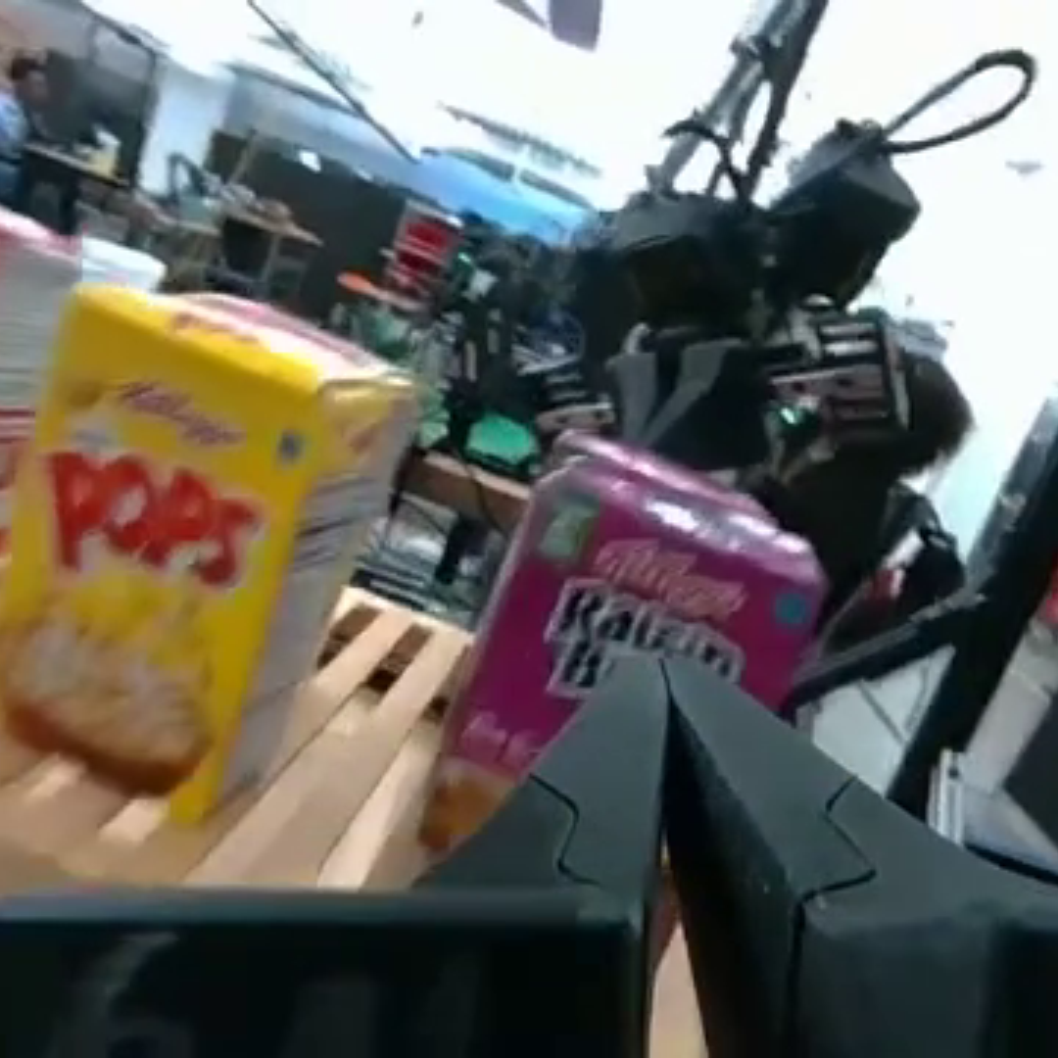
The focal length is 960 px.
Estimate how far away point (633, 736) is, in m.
0.082
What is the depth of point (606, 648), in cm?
23.3
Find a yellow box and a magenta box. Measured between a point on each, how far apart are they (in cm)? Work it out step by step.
Yellow box: at (180, 545), depth ≈ 23.5 cm
Magenta box: at (636, 633), depth ≈ 23.2 cm
Gap in the image plane ≈ 11.4 cm
Depth gap = 23.5 - 23.2 = 0.3 cm
Distance = √(gap in the image plane² + depth gap²) = √(11.4² + 0.3²) = 11.4 cm
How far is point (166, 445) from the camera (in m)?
0.229
